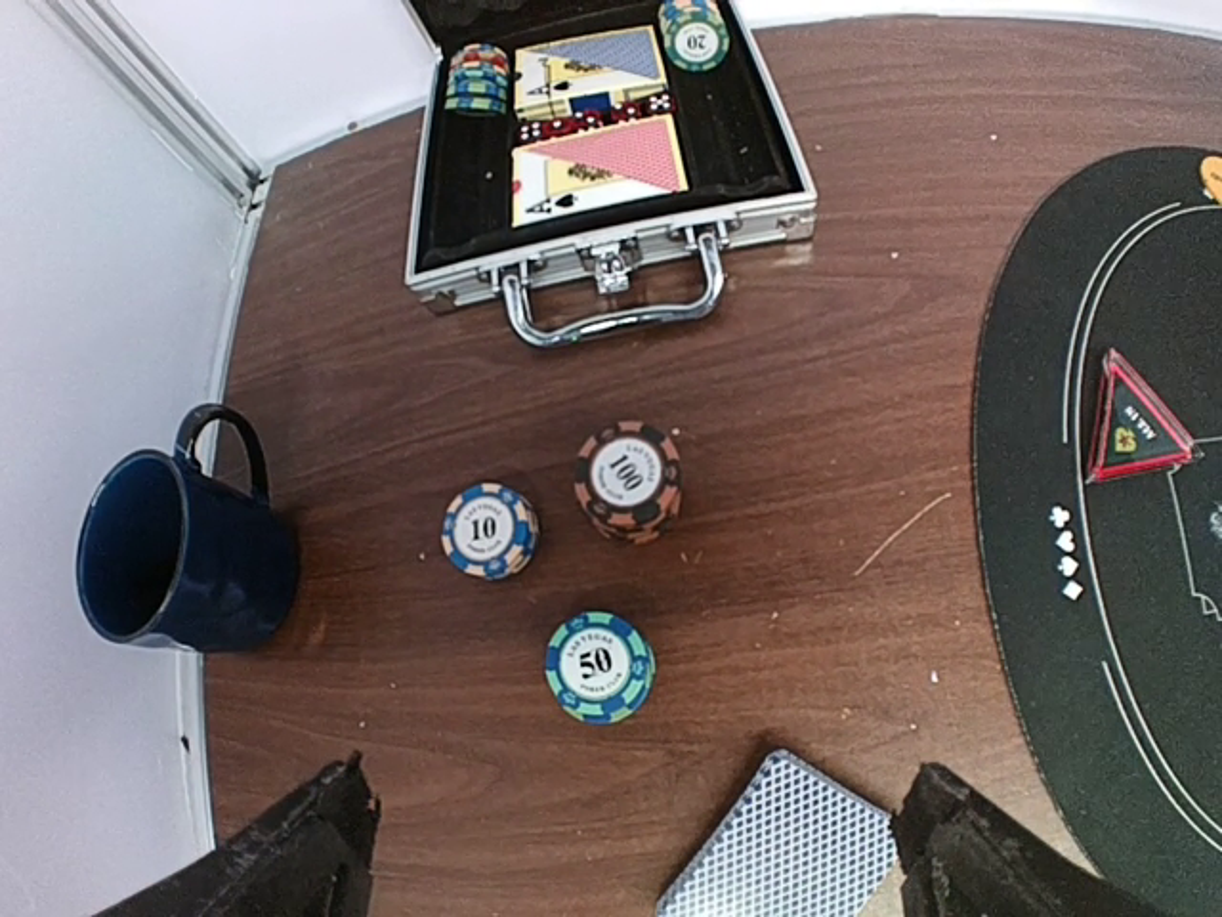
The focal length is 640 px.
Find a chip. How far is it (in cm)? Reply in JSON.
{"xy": [600, 663], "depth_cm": 23.9}
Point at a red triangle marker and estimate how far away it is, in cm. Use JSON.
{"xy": [1142, 438], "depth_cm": 23.1}
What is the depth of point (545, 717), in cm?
25.6
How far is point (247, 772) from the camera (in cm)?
27.2
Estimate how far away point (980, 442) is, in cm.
25.3
